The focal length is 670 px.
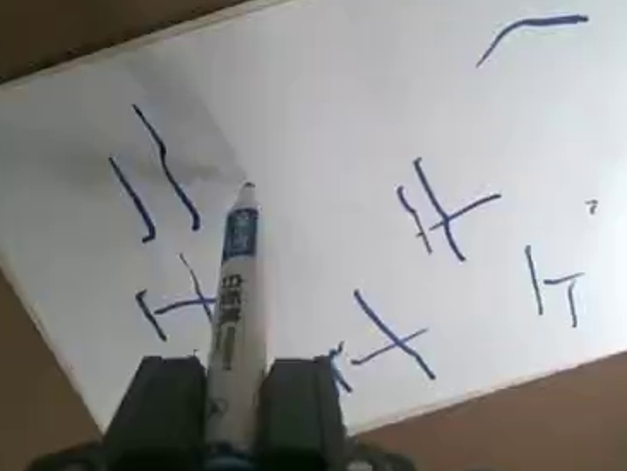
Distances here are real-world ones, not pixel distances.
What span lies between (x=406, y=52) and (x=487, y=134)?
0.164ft

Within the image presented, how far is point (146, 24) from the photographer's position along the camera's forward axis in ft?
0.742

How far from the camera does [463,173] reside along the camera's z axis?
0.901ft

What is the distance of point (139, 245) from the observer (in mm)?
269

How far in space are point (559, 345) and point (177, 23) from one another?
0.771ft

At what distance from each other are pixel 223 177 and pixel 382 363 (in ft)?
0.408

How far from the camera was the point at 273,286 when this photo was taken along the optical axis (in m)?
0.289

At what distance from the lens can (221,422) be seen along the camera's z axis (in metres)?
0.127

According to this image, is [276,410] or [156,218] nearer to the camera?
[276,410]

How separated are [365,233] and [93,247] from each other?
11.2 centimetres

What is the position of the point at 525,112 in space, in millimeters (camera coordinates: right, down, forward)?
(84, -49, 264)

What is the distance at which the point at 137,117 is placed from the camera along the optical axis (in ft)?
0.791

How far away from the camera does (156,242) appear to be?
26.9 cm

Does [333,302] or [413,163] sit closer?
[413,163]

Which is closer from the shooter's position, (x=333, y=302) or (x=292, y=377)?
(x=292, y=377)

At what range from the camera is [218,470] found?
0.119 m

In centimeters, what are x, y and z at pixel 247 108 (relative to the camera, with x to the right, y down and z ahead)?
(-2.5, -4.8, 24.6)
